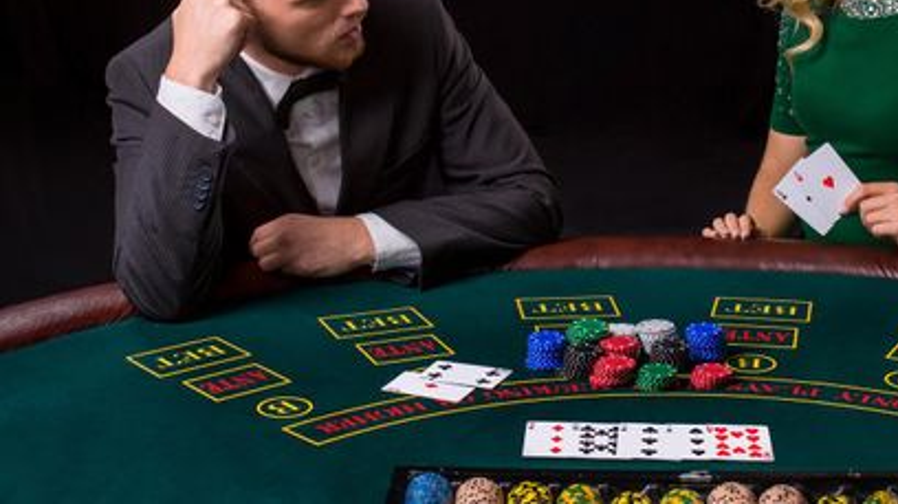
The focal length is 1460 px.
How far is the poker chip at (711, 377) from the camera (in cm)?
176.6
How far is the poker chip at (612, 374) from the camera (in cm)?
177.1
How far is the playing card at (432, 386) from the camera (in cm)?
175.6
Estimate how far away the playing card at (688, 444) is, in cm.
158.8
